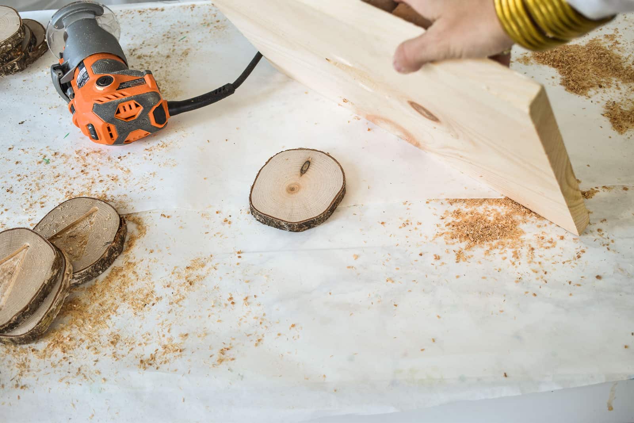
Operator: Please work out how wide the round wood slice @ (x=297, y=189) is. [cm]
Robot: 9.5 centimetres.
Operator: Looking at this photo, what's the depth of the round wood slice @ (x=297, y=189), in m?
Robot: 0.637 metres.
